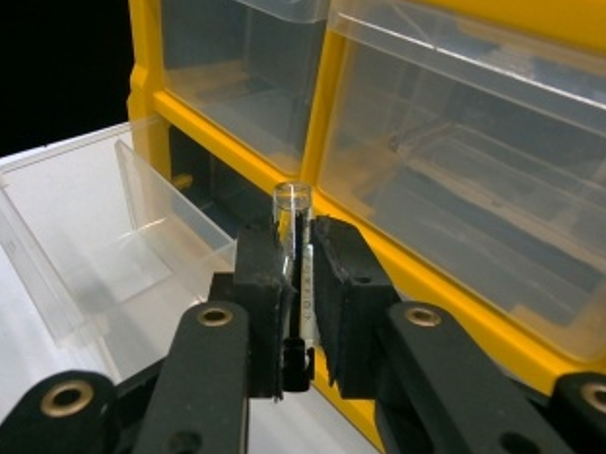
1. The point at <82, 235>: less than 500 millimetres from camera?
Yes
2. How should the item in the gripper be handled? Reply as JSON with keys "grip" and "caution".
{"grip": "gentle, even pressure on both sides", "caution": "it looks like thin clear material, so avoid squeezing hard or dropping it"}
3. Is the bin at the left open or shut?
Open, pulled out
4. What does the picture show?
A black two-fingered gripper holds a small clear tube-like object in front of a yellow cabinet with transparent drawers, one of them open at the left.
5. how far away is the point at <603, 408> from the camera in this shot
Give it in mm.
59 millimetres
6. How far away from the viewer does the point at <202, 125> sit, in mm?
225 millimetres
